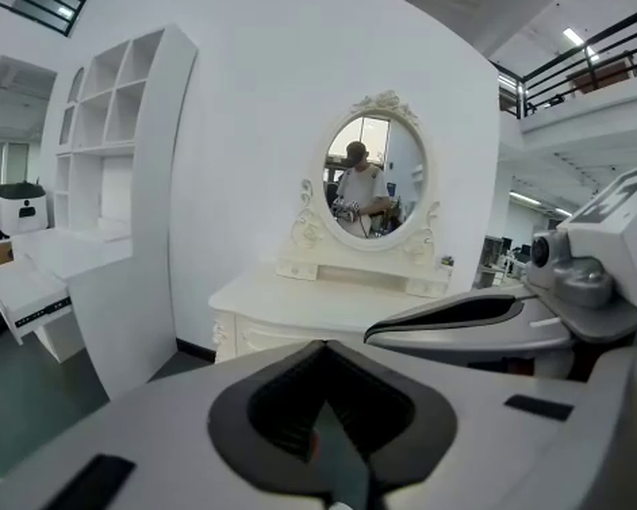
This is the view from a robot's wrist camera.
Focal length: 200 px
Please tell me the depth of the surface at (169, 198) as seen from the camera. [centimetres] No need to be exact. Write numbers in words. Ninety-three centimetres.
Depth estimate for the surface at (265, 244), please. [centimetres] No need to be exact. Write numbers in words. Ninety-four centimetres.
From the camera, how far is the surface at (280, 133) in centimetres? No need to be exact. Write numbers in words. Eighty centimetres.
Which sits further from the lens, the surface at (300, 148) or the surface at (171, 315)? The surface at (171, 315).
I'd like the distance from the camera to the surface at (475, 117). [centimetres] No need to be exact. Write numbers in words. Seventy-one centimetres.
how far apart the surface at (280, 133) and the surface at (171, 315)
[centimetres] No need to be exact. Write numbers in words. One hundred twenty-two centimetres.
